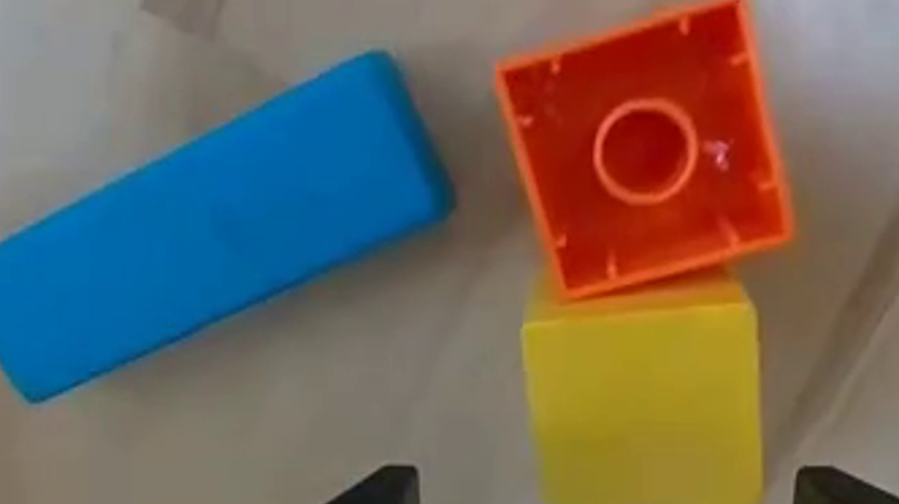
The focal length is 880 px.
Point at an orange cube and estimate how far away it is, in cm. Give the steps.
Pixel: (634, 104)
Endpoints: (523, 180), (767, 119)
Span in pixels = sqrt((767 - 523)^2 + (180 - 119)^2) = 252 px
Real span ≈ 3.1 cm
Distance from the camera = focal length * real span / span in pixels = 880 * 3.1 / 252 = 10.8 cm
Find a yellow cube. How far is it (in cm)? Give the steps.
Pixel: (640, 356)
Endpoints: (532, 405), (759, 390)
Span in pixels = sqrt((759 - 532)^2 + (405 - 390)^2) = 227 px
Real span ≈ 2.9 cm
Distance from the camera = focal length * real span / span in pixels = 880 * 2.9 / 227 = 11.2 cm
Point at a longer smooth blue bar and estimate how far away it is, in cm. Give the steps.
Pixel: (310, 180)
Endpoints: (164, 157), (234, 310)
Span in pixels = sqrt((234 - 164)^2 + (310 - 157)^2) = 168 px
Real span ≈ 2.3 cm
Distance from the camera = focal length * real span / span in pixels = 880 * 2.3 / 168 = 12.0 cm
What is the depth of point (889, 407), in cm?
14.4
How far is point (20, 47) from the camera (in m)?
0.13
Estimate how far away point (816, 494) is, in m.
0.10
